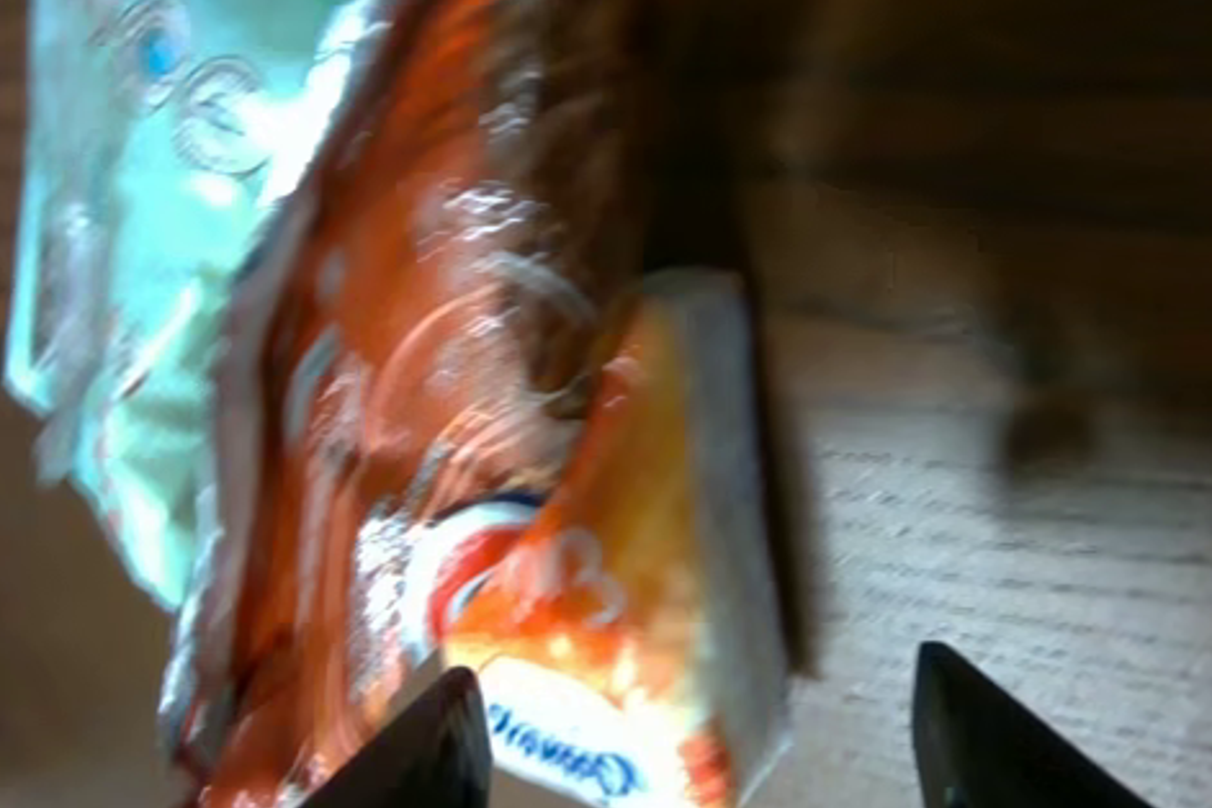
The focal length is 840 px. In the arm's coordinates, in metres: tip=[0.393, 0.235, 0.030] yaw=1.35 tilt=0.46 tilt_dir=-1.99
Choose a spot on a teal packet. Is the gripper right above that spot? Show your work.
Teal packet: pixel (189, 57)
Where the gripper would land: (712, 679)
Error right in the image ≈ -0.071 m
Error up in the image ≈ 0.073 m
Image right, in the arm's axes = (cos(yaw), sin(yaw)) = (cos(1.35), sin(1.35)) = (0.219, 0.976)
Image up, in the arm's axes = (-sin(yaw), cos(yaw)) = (-0.976, 0.219)
Move = error right × image right + error up × image up = -0.071 × (0.219, 0.976) + 0.073 × (-0.976, 0.219) = (-0.087, -0.053) m
Goal = tip + move = (0.393, 0.235) + (-0.087, -0.053) = (0.306, 0.182) m
Length of the move = √((-0.087)² + (-0.053)²) = 0.102 m
Lined up (within 0.02 m)? 0.102 ≥ 0.02, so no
